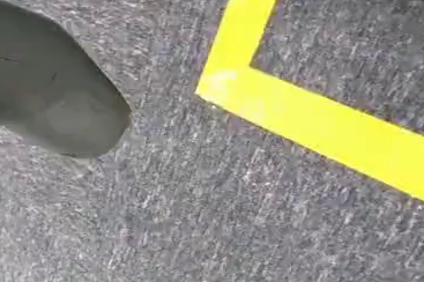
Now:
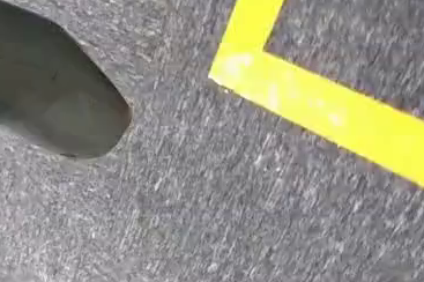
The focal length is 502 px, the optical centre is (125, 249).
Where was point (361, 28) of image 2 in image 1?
[345, 42]
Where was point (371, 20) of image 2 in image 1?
[355, 34]
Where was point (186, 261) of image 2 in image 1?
[176, 280]
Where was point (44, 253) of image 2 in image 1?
[30, 276]
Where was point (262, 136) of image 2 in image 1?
[251, 151]
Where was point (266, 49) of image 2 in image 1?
[252, 65]
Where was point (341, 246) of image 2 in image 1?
[333, 260]
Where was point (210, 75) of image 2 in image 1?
[197, 92]
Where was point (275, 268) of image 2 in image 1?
out of view
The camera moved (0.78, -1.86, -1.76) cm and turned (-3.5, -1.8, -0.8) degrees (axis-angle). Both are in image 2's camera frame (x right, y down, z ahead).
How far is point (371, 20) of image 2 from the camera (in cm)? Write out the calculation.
Match in image 1: (355, 34)
Lens distortion: small
Without the rotation = (355, 34) rotated by (3.5, 1.8, 0.8) degrees = (385, -3)
Shift in y = -3 - 20 = -23 px
Pixels from centre = -3 - 249 = -252 px
Depth = (focal length * move down - pixels from centre * move ahead) / shift = (502 * (-1.86) - (-252) * (-1.76)) / (-23) = (-933.72 - 443.52) / (-23) = -1377.24 / (-23) = 59.9 cm
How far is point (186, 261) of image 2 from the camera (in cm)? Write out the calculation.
Match in image 1: (176, 280)
Lens distortion: small
Without the rotation = (176, 280) rotated by (3.5, 1.8, 0.8) degrees = (192, 250)
Shift in y = 250 - 261 = -11 px
Pixels from centre = 250 - 249 = 1 px
Depth = (focal length * move down - pixels from centre * move ahead) / shift = (502 * (-1.86) - 1 * (-1.76)) / (-11) = (-933.72 - (-1.76)) / (-11) = -931.96 / (-11) = 84.7 cm
